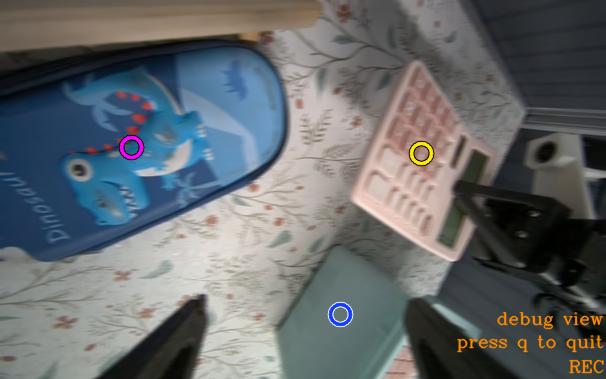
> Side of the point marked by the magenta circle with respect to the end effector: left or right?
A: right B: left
B
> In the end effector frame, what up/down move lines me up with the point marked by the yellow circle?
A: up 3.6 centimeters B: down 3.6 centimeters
A
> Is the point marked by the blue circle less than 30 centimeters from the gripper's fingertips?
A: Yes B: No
A
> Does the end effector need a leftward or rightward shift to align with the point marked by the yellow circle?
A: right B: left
A
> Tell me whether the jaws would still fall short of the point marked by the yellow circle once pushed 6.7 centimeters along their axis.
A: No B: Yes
B
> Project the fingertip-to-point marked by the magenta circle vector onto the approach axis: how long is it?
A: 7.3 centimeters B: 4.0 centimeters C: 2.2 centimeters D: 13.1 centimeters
A
